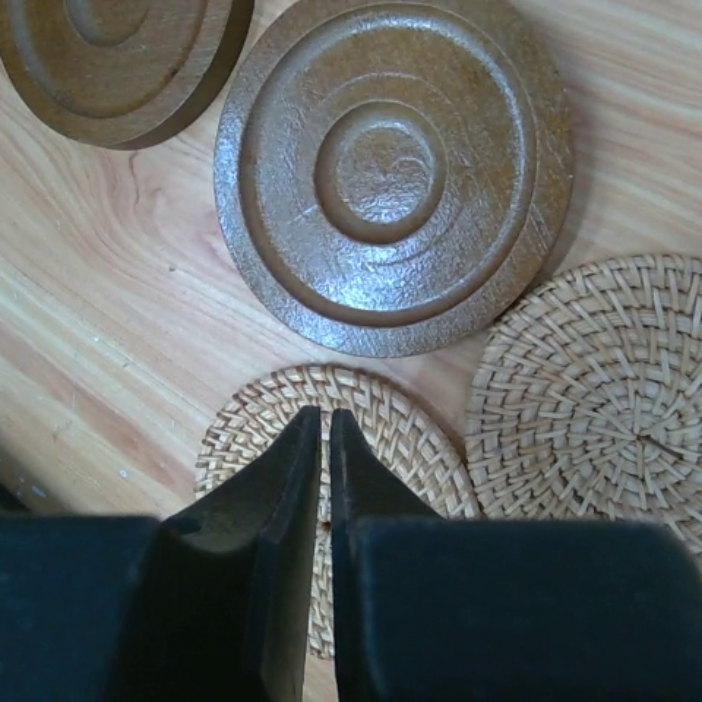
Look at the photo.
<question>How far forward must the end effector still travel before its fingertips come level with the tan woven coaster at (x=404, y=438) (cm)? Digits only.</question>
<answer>1.5</answer>
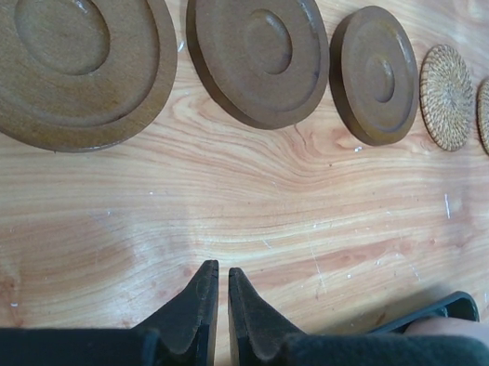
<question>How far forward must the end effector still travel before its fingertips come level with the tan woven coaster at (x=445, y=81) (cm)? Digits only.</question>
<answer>27.0</answer>
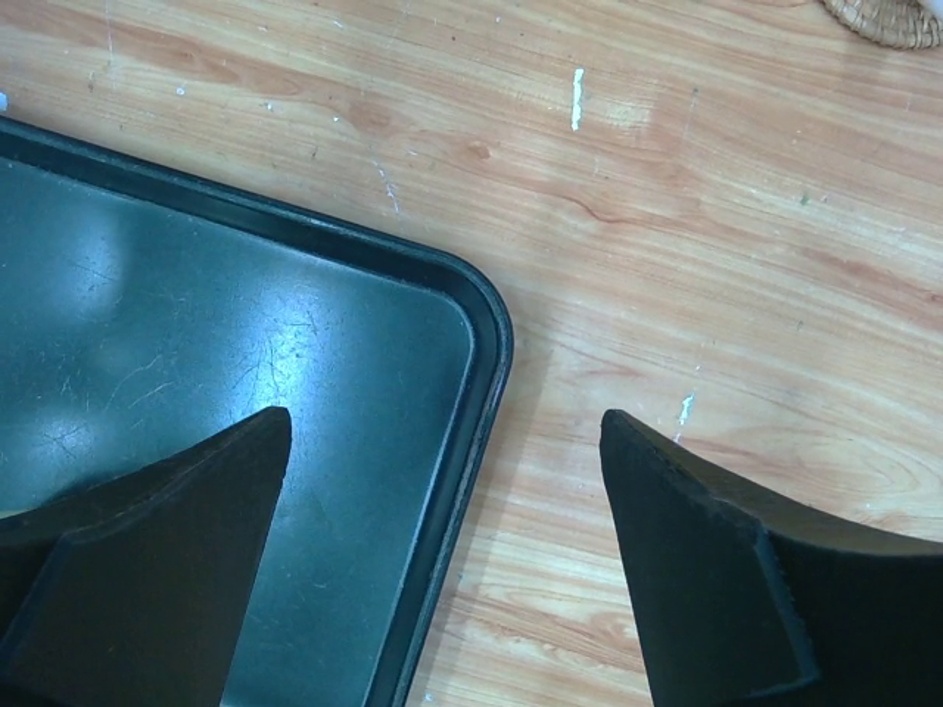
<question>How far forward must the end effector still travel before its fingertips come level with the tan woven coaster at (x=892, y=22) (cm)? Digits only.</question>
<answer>17.5</answer>
